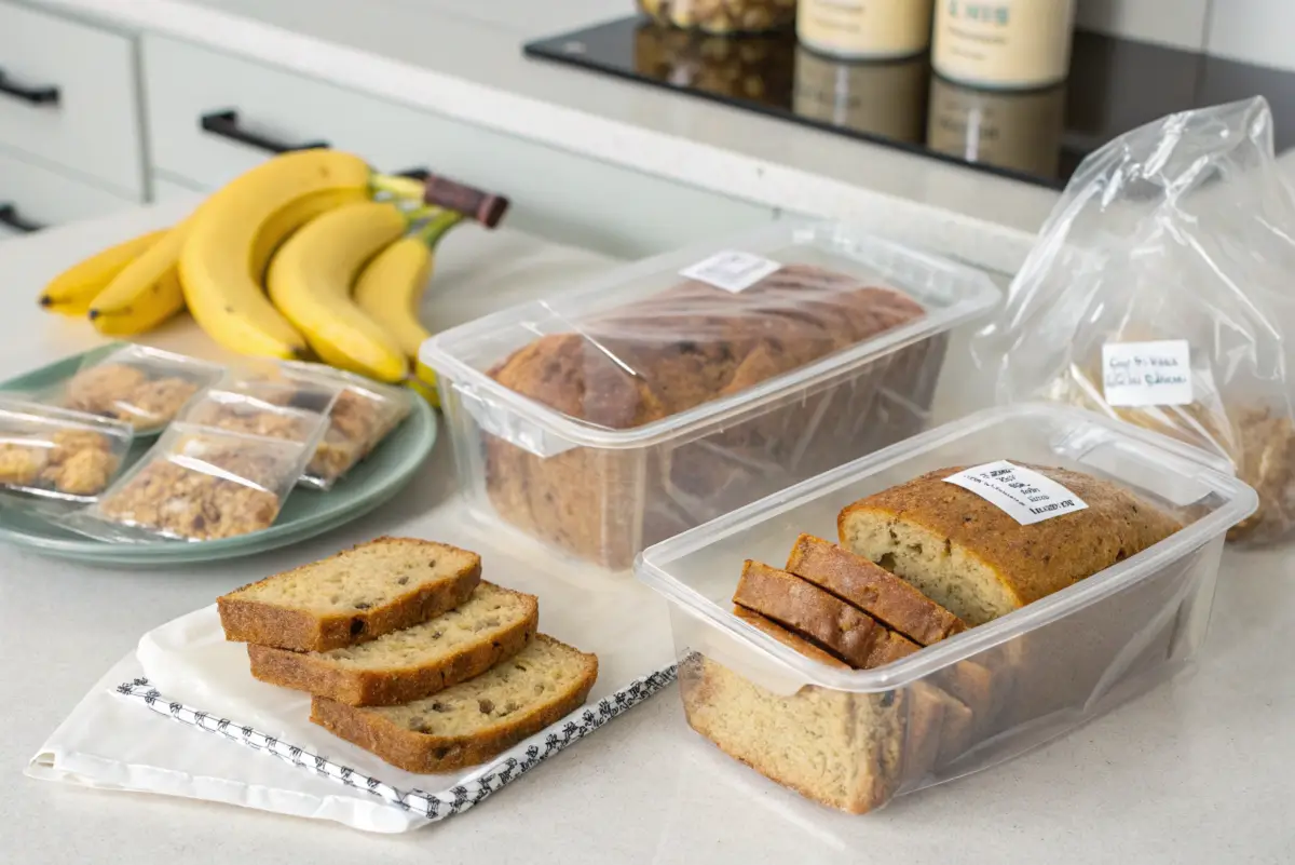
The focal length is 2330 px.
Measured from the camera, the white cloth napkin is 803 millimetres away.
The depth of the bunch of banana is 1120 millimetres.
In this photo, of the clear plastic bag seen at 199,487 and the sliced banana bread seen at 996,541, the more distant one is the clear plastic bag.
